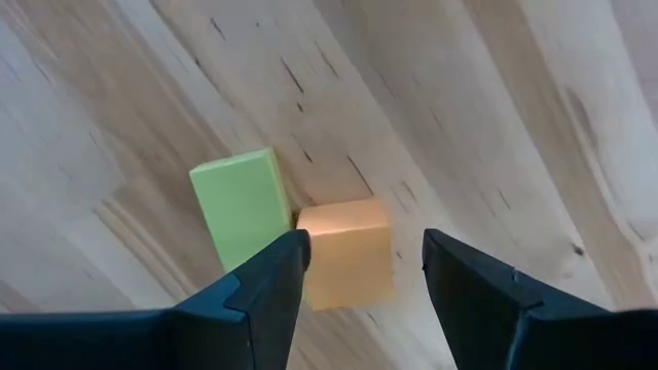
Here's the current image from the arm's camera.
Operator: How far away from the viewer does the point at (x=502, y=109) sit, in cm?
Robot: Its depth is about 12.9cm.
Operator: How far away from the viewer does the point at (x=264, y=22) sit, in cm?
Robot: Its depth is about 11.6cm.
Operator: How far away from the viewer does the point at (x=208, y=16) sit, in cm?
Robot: Its depth is about 11.4cm.
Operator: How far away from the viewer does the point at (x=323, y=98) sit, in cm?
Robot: Its depth is about 12.5cm.
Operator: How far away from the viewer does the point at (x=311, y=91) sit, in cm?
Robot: Its depth is about 12.4cm.
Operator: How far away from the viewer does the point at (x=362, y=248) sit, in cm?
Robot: Its depth is about 12.0cm.
